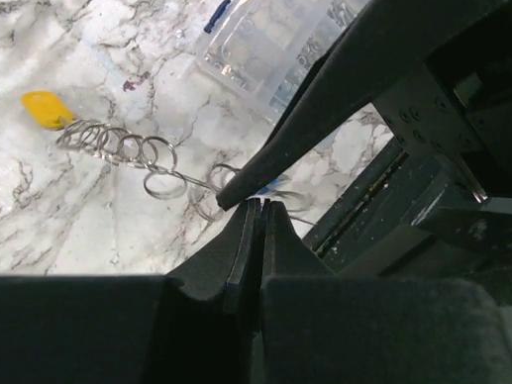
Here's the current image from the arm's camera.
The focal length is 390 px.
Input: To grasp the yellow key, what opening width is needed? Reply in plain English.
Output: I'd say 0.9 inches.
Input: From this vantage point, how far off is the yellow key? Reply in plain English.
Output: The depth is 11.4 inches.
